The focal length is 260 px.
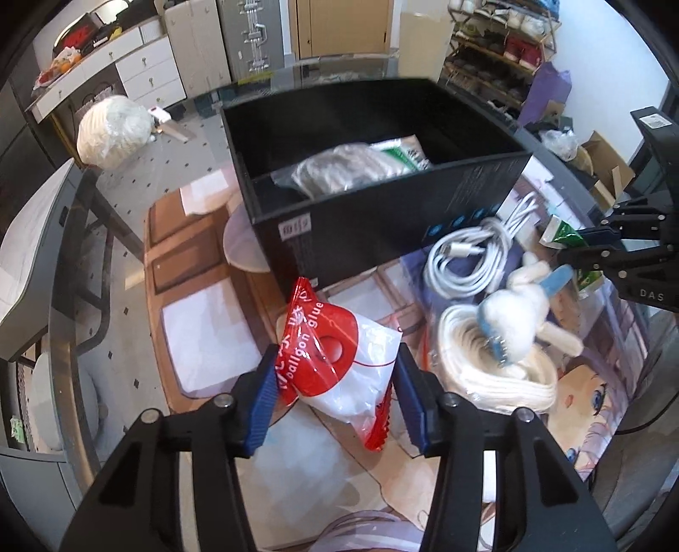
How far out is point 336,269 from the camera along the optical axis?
145 mm

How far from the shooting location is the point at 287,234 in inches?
4.00

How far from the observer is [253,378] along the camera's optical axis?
0.088 meters

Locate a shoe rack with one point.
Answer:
(500, 47)

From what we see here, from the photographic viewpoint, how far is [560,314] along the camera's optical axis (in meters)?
0.149

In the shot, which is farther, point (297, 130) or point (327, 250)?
point (297, 130)

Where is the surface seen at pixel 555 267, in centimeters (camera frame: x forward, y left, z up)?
(16.9, -19.0, 1.3)

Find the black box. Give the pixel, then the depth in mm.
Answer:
(381,221), 122 mm

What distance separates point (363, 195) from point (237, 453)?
0.101m

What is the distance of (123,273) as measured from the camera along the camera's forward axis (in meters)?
0.658

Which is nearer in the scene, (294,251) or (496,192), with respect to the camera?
(294,251)

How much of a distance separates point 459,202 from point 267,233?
0.364ft

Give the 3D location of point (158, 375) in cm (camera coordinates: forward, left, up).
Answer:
(52.8, 46.7, -24.3)

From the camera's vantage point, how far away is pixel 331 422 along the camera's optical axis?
12.3 centimetres

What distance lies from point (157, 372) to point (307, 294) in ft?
2.162

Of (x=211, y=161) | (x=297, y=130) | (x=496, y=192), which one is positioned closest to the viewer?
(x=496, y=192)

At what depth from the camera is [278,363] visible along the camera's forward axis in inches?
4.00

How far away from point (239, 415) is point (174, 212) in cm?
19.1

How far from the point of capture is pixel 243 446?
60mm
